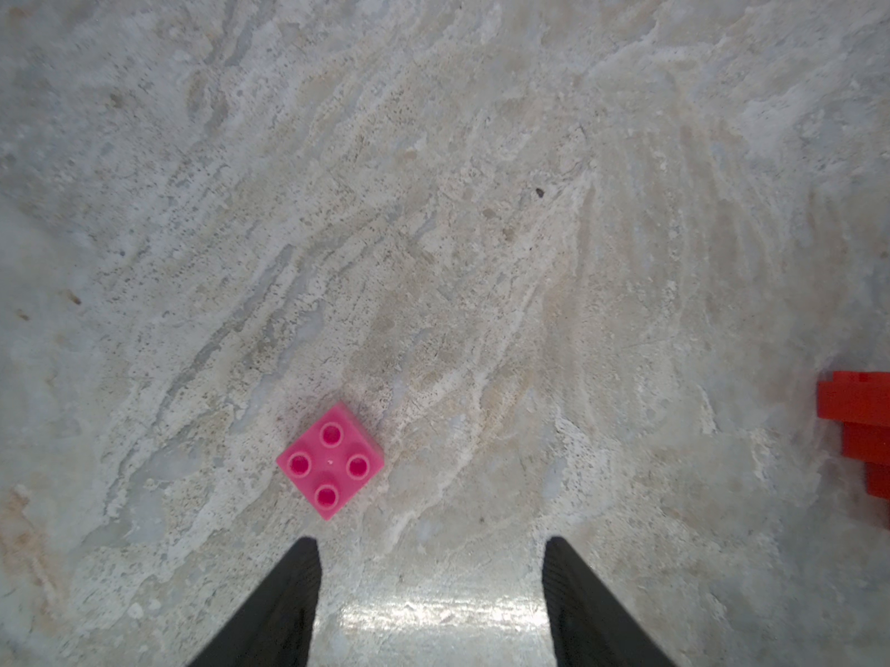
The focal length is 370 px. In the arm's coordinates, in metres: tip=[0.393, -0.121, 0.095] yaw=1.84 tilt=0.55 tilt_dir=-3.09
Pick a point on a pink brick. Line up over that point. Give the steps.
Pink brick: pixel (331, 462)
Spot straight below the gripper: (411, 467)
Offset right in the picture ≈ -0.034 m
Offset up in the picture ≈ 0.008 m
Picture right, in the arm's axes = (cos(yaw), sin(yaw)) = (cos(1.84), sin(1.84)) = (-0.266, 0.964)
Picture up, in the arm's axes = (-sin(yaw), cos(yaw)) = (-0.964, -0.266)
Move = offset right × picture right + offset up × picture up = -0.034 × (-0.266, 0.964) + 0.008 × (-0.964, -0.266) = (0.001, -0.035) m
Goal = tip + move = (0.393, -0.121) + (0.001, -0.035) = (0.394, -0.156) m
Length of the move = √(0.001² + (-0.035)²) = 0.035 m
Lined up already (within 0.02 m)? 0.035 ≥ 0.02, so no
